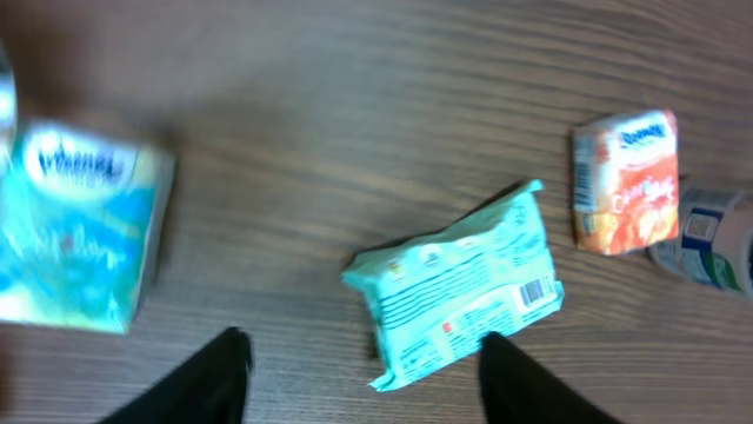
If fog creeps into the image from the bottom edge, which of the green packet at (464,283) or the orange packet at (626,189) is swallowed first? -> the green packet
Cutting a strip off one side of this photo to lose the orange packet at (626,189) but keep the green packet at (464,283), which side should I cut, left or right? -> right
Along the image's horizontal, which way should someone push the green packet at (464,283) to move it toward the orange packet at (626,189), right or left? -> right
